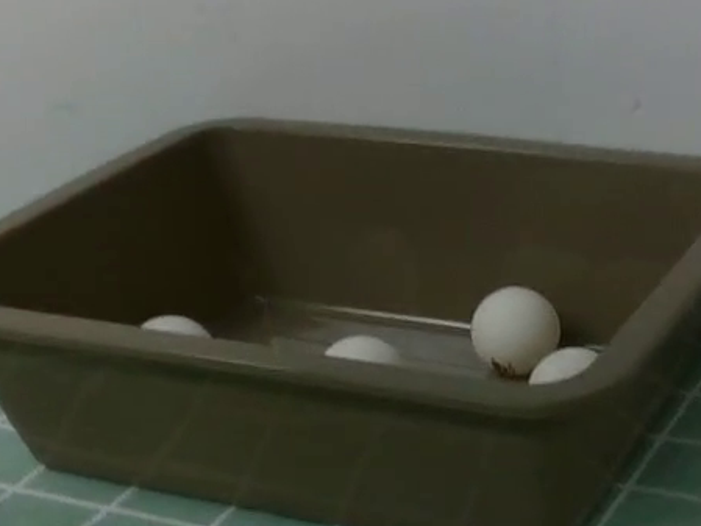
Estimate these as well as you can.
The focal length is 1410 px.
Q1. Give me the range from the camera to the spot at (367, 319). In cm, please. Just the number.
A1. 70

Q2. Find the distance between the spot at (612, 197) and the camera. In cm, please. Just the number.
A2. 62

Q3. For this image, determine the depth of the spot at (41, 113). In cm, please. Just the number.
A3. 80

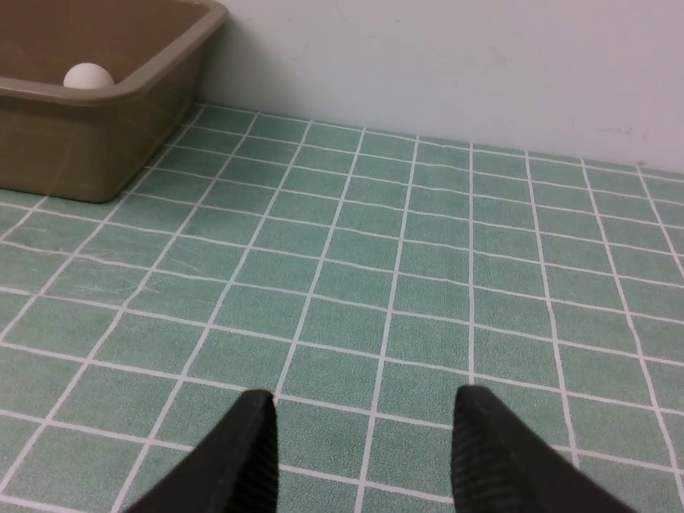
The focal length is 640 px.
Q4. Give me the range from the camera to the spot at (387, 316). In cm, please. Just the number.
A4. 37

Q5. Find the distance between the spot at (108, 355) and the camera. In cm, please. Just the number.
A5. 33

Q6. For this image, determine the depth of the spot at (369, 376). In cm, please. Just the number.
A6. 33

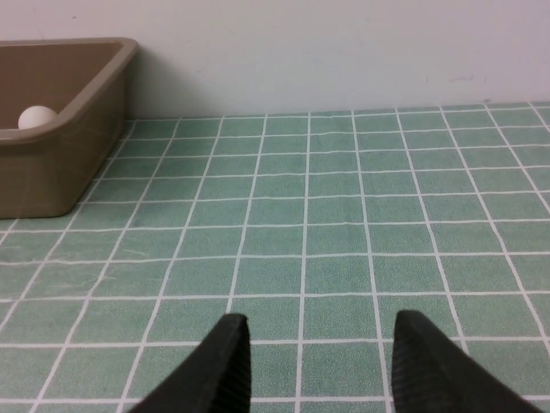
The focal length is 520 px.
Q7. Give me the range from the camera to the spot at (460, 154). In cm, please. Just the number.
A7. 48

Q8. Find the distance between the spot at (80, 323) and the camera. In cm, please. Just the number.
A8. 34

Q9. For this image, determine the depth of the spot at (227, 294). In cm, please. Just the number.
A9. 35

